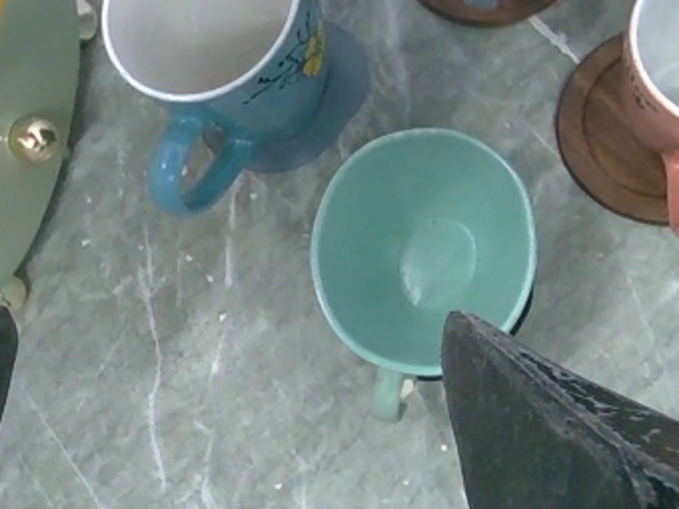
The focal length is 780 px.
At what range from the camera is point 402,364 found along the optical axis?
0.30m

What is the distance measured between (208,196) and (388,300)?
0.09m

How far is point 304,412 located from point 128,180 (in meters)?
0.15

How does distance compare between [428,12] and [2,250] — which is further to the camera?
[428,12]

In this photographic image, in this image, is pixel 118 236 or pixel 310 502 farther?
pixel 118 236

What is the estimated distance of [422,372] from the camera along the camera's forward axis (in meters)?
0.30

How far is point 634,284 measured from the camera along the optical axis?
349mm

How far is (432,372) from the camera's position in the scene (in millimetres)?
298

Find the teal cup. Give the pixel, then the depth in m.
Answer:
(424, 250), 0.362 m

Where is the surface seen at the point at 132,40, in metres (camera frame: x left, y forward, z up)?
(0.084, 0.309, 0.087)

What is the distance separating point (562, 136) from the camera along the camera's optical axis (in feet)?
1.17

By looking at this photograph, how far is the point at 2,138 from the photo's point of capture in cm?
34.2

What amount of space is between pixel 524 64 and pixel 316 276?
0.485 ft

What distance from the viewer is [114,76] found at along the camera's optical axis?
1.366 ft

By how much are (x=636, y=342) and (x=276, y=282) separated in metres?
0.16

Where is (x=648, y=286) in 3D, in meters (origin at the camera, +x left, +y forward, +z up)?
(-0.130, 0.347, -0.013)

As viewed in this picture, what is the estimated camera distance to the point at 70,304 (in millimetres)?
403

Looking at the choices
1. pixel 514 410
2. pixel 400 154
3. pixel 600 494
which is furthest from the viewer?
pixel 400 154
